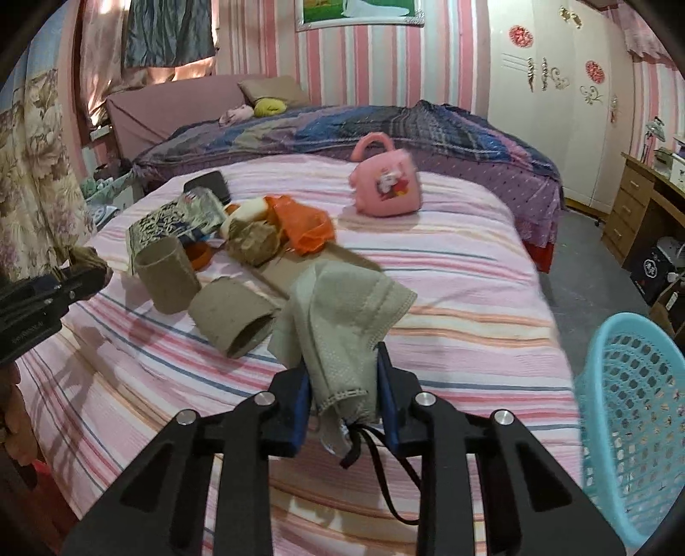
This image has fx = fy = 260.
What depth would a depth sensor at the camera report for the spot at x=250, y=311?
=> approx. 0.168 meters
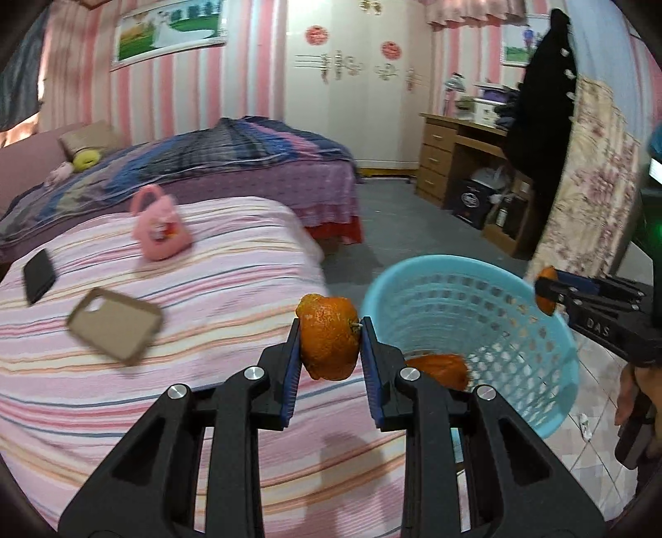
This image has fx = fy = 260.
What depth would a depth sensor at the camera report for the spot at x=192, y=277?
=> approx. 0.258 meters
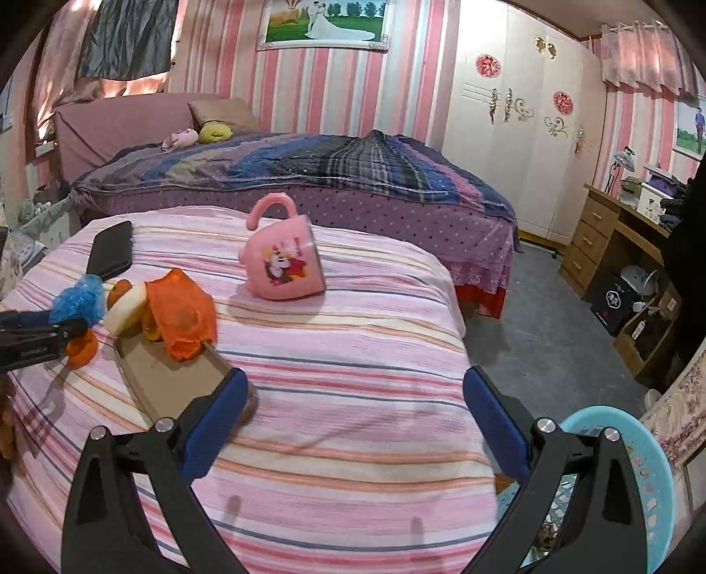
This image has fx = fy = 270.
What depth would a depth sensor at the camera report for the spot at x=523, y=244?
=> approx. 2.040 meters
